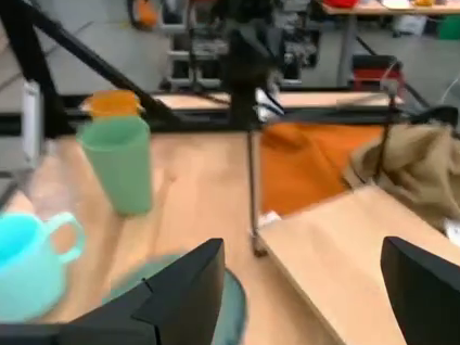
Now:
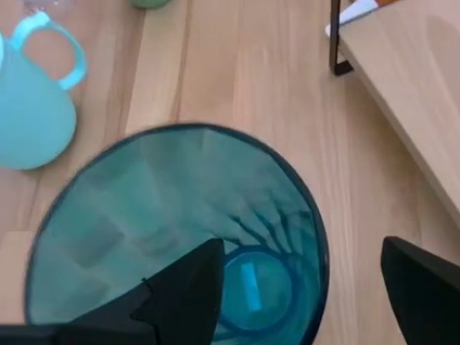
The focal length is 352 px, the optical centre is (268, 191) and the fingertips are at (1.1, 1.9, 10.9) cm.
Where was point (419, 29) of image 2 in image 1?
[304, 231]
